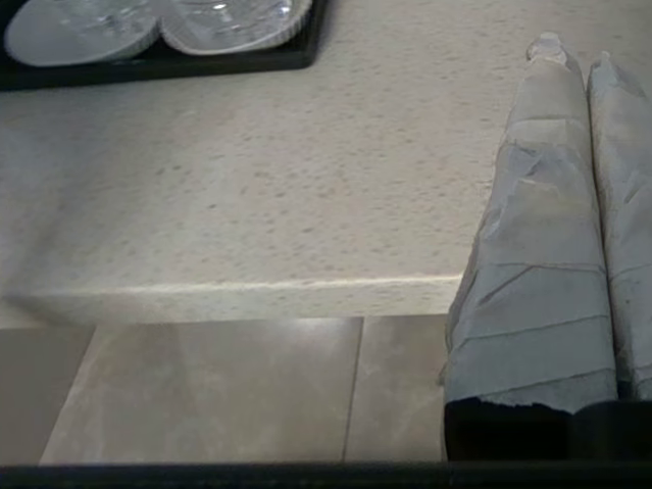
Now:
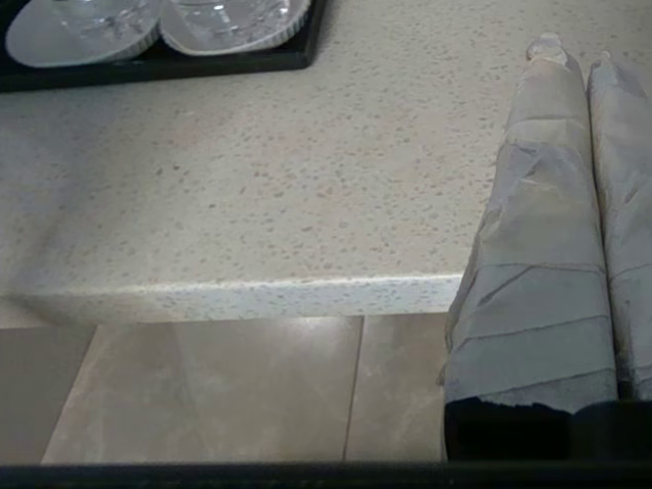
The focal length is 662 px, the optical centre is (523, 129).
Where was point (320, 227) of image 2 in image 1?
[322, 228]
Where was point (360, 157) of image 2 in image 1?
[362, 158]
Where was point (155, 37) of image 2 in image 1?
[156, 36]
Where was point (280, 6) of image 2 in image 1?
[281, 5]
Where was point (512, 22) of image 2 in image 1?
[515, 22]
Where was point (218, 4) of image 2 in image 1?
[219, 3]
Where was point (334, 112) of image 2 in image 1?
[335, 112]
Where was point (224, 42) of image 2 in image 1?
[225, 41]
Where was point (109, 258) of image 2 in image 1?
[109, 259]
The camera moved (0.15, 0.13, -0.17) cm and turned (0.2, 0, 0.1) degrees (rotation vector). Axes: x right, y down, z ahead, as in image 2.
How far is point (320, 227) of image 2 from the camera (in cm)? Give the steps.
Same point in image 1: (322, 228)
Lens distortion: small
Without the rotation = (322, 228) rotated by (-0.2, 0, -0.1) degrees = (322, 231)
Disparity in y = 231 - 227 = 4 px, too small to triangulate
Depth ≈ 29.6 cm
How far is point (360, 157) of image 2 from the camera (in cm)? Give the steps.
Same point in image 1: (362, 158)
Lens distortion: small
Without the rotation = (362, 158) rotated by (-0.2, 0, -0.1) degrees = (362, 161)
Disparity in y = 161 - 157 = 4 px, too small to triangulate
Depth ≈ 31.9 cm
